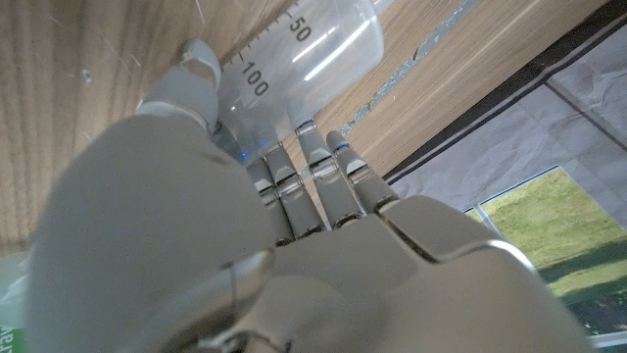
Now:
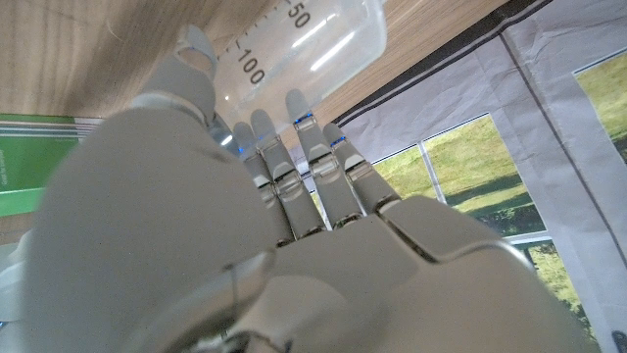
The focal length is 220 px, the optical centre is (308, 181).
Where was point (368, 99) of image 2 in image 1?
[404, 163]
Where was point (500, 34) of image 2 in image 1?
[545, 83]
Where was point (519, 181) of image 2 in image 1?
out of view
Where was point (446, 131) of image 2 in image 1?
[507, 191]
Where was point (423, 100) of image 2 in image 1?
[469, 159]
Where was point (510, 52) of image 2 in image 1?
[565, 99]
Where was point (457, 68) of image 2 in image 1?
[501, 122]
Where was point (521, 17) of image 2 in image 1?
[567, 62]
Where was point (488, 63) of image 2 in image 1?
[539, 112]
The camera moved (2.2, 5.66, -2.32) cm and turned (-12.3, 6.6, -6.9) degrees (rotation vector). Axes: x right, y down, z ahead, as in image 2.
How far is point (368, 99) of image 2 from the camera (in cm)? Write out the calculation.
Match in image 1: (404, 163)
Lens distortion: small, but non-square pixels can throw off triangulation
Depth ≈ 49.5 cm
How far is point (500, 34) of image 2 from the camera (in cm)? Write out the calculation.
Match in image 1: (545, 83)
Lens distortion: small, but non-square pixels can throw off triangulation
Depth ≈ 37.1 cm
